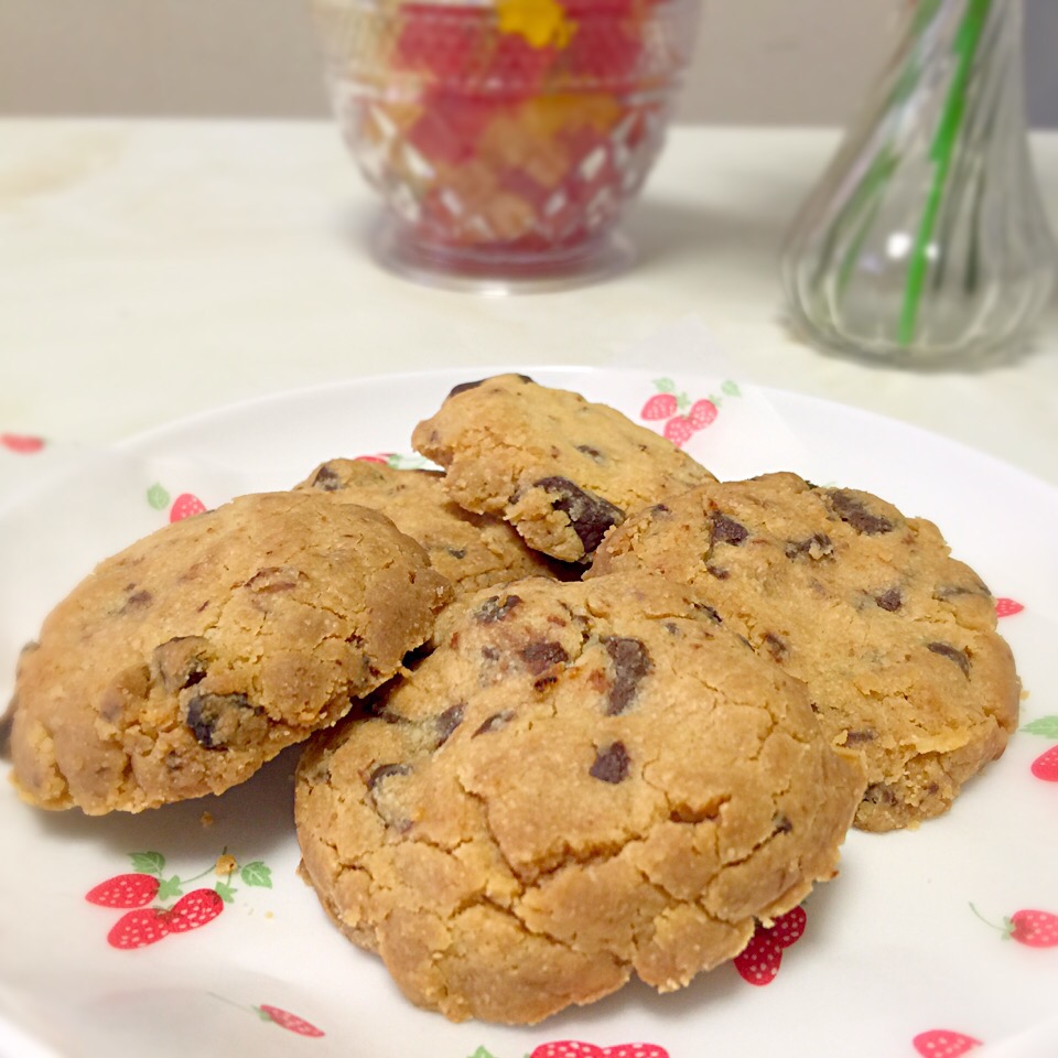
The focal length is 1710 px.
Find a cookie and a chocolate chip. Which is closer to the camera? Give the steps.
Cookie: at (573, 800), depth ≈ 21.4 cm
Chocolate chip: at (582, 510), depth ≈ 27.2 cm
Depths: 21.4 < 27.2
Closer: cookie
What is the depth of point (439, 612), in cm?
25.0
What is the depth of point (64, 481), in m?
0.29
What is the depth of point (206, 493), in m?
0.31
